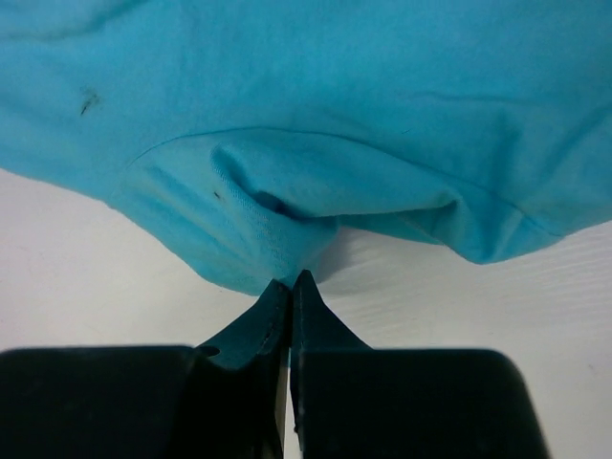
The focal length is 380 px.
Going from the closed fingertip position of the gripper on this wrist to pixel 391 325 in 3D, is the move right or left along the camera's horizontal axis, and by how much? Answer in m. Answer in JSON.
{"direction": "right", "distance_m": 0.046}

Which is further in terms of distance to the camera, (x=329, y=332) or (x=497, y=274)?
(x=497, y=274)

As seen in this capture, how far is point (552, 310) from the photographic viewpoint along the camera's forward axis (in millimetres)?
162

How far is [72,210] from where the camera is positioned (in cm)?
21.0

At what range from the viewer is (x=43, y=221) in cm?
21.9

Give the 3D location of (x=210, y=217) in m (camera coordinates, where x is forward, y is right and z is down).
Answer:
(0.169, -0.043, -0.007)

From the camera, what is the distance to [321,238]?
0.17 metres

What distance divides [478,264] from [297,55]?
0.12 meters

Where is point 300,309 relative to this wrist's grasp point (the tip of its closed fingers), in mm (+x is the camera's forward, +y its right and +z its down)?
(-47, 3, 2)

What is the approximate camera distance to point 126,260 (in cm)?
21.3

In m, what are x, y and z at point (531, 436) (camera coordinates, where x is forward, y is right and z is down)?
(0.029, 0.017, 0.016)

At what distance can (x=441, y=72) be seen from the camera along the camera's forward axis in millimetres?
140

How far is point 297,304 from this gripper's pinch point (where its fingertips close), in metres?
0.04

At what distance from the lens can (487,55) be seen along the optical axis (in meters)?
0.13

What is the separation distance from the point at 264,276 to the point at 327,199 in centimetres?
4.5

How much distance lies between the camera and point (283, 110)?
0.16 m

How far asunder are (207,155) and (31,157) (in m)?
0.11

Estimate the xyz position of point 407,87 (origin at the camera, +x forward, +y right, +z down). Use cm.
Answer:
(14.5, 3.8, -5.6)

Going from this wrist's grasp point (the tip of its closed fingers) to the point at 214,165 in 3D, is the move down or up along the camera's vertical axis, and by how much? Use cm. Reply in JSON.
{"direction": "up", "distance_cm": 4.6}

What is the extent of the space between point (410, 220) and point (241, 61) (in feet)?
0.32

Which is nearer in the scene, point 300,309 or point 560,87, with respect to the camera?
point 300,309

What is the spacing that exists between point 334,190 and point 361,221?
0.96 inches

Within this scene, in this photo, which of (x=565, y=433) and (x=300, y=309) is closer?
(x=300, y=309)

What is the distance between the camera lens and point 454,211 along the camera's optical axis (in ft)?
0.49

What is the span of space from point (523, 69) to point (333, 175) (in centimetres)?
7.7

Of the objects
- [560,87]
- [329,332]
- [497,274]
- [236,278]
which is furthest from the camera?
[236,278]

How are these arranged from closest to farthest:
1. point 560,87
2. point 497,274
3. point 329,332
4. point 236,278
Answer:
point 329,332 < point 560,87 < point 497,274 < point 236,278
